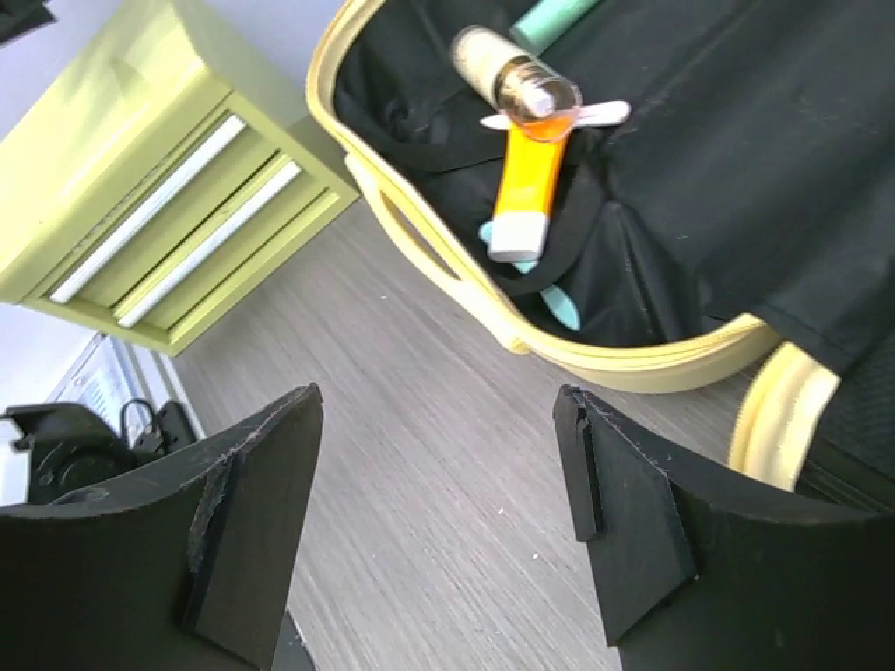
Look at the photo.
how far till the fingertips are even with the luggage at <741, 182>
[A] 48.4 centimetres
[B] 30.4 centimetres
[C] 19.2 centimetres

[C]

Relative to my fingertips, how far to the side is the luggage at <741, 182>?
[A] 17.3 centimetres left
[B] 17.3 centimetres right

[B]

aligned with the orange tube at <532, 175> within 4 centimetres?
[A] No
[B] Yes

[A]

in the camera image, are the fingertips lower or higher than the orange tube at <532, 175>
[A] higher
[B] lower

[B]

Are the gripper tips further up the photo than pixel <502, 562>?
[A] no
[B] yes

[B]

